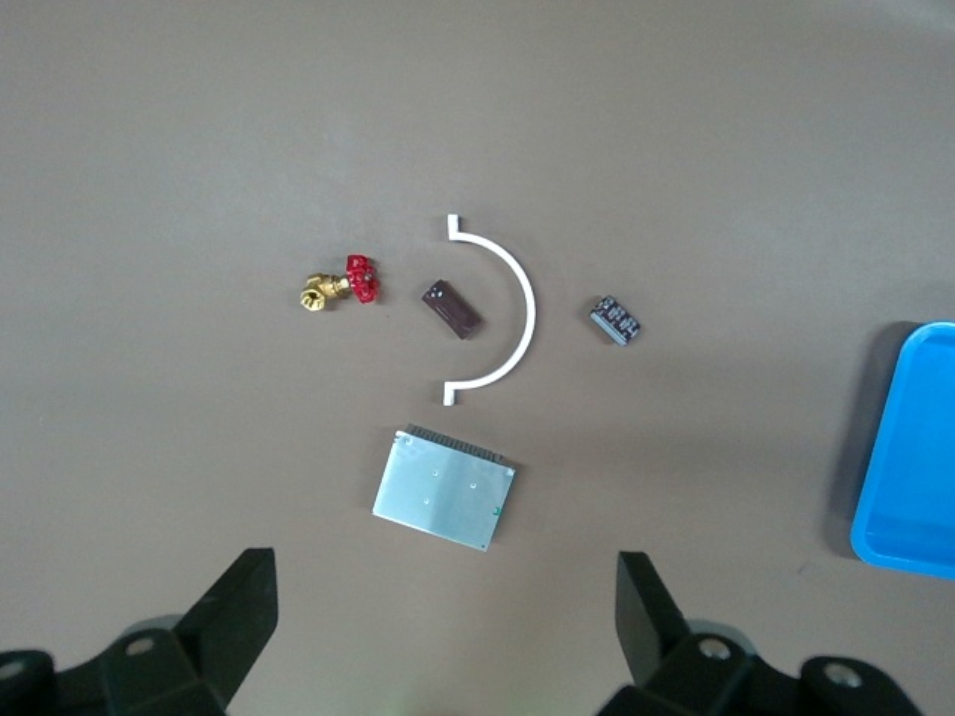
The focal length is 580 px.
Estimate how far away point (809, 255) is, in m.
0.591
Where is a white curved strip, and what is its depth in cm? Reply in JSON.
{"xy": [530, 308], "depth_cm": 59.5}
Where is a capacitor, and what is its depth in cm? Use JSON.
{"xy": [451, 311], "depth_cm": 59.6}
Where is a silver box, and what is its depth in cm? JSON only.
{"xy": [445, 491], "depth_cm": 61.1}
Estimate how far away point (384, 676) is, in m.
0.688
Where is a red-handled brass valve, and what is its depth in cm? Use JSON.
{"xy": [340, 284], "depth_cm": 59.3}
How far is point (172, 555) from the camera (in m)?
0.678
